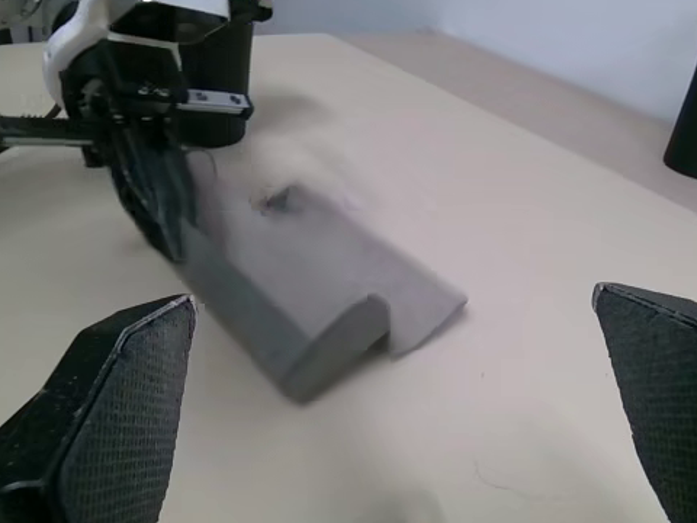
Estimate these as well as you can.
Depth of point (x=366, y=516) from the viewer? 200 mm
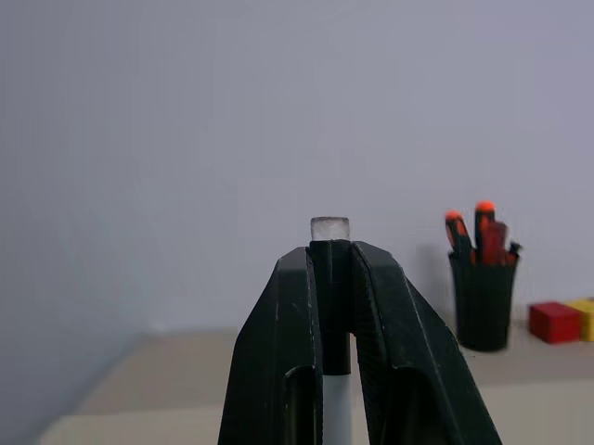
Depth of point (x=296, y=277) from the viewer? 77 mm
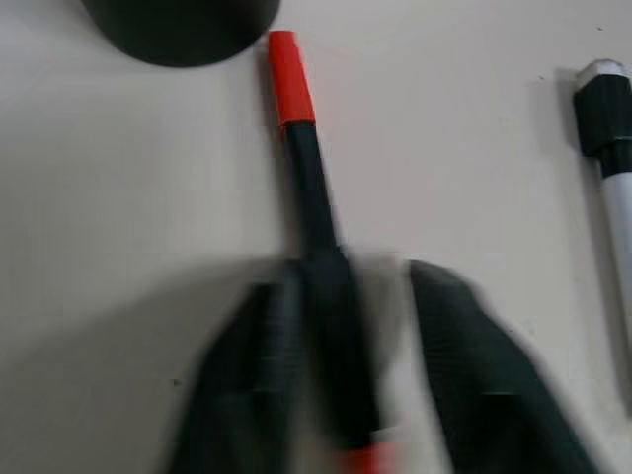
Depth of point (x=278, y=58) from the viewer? 109 mm
